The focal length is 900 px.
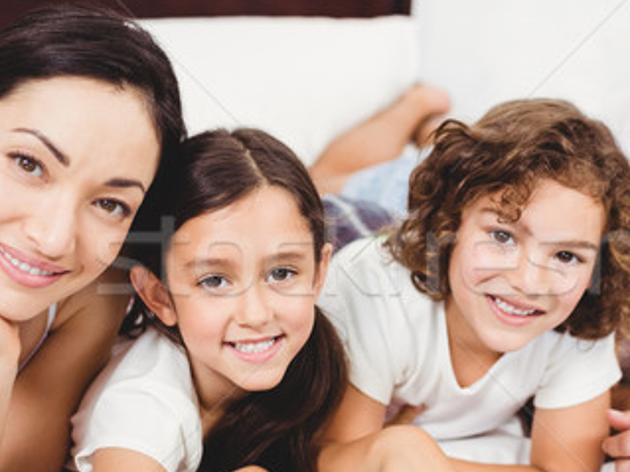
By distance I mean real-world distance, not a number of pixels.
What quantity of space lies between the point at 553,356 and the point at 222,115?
22.9 inches

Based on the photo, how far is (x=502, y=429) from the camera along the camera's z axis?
112 cm

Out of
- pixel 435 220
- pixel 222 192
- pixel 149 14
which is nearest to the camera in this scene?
pixel 222 192

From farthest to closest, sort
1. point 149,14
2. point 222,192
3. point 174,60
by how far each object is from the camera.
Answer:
1. point 149,14
2. point 174,60
3. point 222,192

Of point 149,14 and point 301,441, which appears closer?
point 301,441

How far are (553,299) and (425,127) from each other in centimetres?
76

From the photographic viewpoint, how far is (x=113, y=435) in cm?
77

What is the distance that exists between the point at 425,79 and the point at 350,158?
43cm

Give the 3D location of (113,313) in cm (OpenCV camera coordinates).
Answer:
(-20, 8, 92)

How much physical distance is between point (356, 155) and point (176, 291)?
71 cm

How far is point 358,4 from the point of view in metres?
1.70

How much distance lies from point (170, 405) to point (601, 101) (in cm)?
92

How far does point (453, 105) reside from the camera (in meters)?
1.76

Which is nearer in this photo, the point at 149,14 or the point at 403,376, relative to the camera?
the point at 403,376

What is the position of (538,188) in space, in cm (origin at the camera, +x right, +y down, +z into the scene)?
(22, -5, 88)

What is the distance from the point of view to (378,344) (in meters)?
0.97

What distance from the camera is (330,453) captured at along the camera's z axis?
0.89 metres

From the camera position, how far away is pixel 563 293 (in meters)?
0.88

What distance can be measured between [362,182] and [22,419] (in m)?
0.62

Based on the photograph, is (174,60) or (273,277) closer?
(273,277)

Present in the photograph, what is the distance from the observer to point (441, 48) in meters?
1.82

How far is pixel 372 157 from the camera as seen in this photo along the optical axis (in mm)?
1491

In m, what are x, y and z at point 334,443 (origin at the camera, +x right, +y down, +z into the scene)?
(0.02, 0.21, 0.92)
